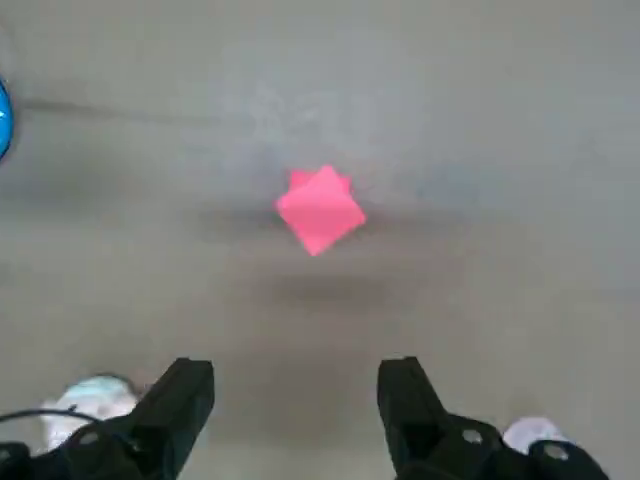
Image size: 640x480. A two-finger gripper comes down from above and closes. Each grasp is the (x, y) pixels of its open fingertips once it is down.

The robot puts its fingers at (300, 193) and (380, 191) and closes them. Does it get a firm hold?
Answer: No

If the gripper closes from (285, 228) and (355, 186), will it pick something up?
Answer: Yes

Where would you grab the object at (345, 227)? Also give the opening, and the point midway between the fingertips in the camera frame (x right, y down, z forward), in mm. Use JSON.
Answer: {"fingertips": [[285, 231], [355, 179]], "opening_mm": 84, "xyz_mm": [-3, -36, 371]}

